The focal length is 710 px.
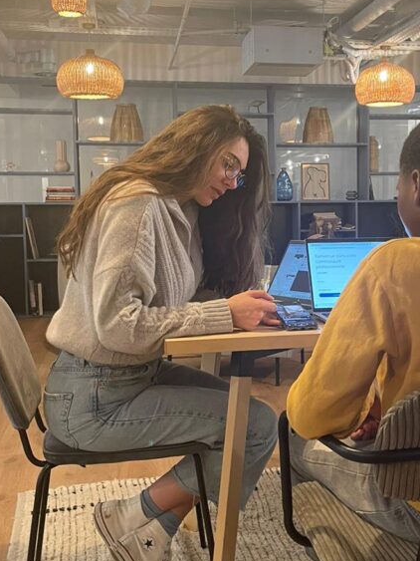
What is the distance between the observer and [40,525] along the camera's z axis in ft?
5.96

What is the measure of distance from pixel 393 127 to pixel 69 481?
22.6ft

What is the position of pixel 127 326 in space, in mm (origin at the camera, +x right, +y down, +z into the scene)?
(-174, 98, 1546)

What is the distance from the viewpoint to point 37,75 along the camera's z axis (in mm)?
7670

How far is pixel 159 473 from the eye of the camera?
8.99 ft

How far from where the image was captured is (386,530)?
118cm

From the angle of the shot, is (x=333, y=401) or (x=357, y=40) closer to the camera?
(x=333, y=401)

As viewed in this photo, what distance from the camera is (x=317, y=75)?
8.01 meters

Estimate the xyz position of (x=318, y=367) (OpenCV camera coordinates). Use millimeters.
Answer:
(175, 139, 1125)

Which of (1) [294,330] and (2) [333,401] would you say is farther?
(1) [294,330]

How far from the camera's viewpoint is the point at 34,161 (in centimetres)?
795

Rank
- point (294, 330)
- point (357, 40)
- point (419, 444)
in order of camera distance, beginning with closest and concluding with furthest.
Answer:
point (419, 444) < point (294, 330) < point (357, 40)

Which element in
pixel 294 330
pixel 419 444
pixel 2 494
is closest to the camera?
pixel 419 444

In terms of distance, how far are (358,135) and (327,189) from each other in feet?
2.52

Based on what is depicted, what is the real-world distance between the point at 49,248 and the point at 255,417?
6539 millimetres

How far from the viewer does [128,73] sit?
776cm

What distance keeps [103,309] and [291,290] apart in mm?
1431

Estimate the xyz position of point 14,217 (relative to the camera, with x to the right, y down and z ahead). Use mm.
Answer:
(-2083, -677, 7805)

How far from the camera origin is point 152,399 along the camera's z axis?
65.3 inches

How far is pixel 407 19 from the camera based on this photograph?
6.28 metres

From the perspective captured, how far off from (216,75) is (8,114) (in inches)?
90.7

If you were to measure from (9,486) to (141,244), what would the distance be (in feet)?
5.02
